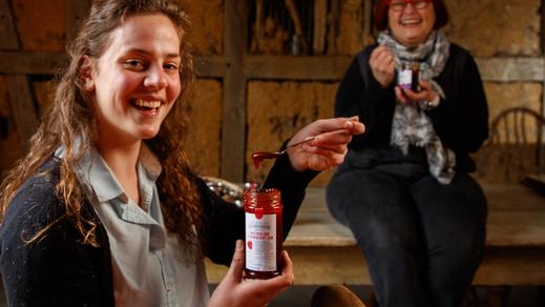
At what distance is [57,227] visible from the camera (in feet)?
3.85

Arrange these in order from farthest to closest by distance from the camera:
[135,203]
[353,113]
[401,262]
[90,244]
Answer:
[353,113] > [401,262] > [135,203] > [90,244]

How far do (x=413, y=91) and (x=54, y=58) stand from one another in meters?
3.03

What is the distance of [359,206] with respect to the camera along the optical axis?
2484 mm

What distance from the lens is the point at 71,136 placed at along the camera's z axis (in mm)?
1347

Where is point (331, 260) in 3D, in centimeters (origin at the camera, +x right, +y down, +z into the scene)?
(24, 43, 254)

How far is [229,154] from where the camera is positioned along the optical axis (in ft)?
15.7

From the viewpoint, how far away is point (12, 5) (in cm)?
460

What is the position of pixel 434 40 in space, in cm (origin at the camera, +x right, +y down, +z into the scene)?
(74, -52, 287)

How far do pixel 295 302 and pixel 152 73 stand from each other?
2.60 m

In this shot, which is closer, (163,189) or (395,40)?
(163,189)

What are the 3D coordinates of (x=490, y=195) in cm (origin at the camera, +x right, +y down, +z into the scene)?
(117, 22, 339)

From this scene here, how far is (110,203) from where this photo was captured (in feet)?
4.53

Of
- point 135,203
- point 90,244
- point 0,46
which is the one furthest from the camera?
point 0,46

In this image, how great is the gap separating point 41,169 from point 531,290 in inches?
138

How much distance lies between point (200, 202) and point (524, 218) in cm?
177

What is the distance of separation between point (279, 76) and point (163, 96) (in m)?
3.40

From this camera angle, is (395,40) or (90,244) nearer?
(90,244)

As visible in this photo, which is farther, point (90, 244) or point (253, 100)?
point (253, 100)

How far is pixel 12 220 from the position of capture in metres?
1.18

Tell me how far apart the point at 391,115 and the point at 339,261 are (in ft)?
2.30

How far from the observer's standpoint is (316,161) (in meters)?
1.54

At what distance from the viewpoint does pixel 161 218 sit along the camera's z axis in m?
1.50
